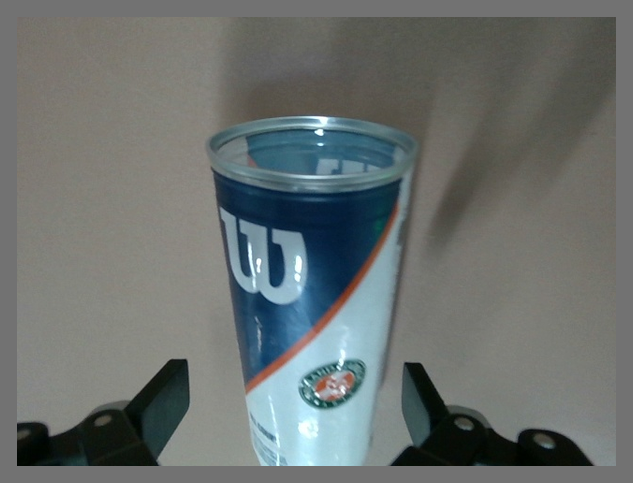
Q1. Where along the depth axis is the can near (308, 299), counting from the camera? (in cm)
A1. Looks like 12.4 centimeters.

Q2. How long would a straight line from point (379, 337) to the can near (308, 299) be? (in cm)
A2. Roughly 4.4 centimeters.

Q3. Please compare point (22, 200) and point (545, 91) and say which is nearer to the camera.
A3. Point (545, 91), it seems.

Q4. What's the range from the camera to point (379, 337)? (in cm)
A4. I'd say 15.1 centimeters.

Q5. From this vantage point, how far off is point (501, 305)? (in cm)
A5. Depth: 20.3 centimeters.

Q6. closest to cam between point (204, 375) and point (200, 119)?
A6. Point (200, 119), I think.

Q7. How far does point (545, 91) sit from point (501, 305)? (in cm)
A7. 11.3 centimeters

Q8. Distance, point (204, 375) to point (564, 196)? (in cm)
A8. I'd say 25.8 centimeters.

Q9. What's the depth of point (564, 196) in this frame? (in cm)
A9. The depth is 16.7 centimeters.

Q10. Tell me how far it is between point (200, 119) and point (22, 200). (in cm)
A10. I'd say 13.0 centimeters.

